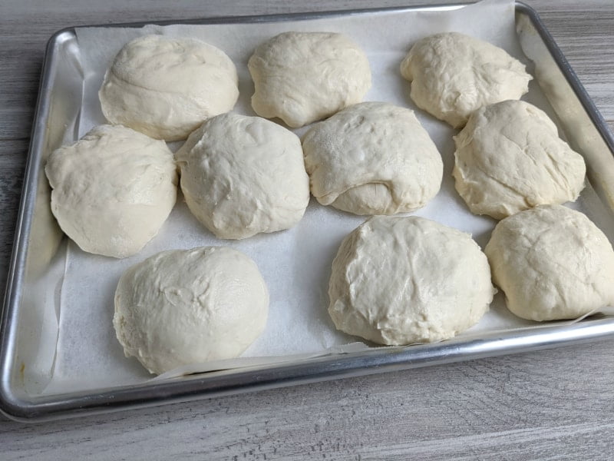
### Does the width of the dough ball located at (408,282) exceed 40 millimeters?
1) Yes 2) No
1)

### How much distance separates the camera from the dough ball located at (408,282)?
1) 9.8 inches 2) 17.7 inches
2)

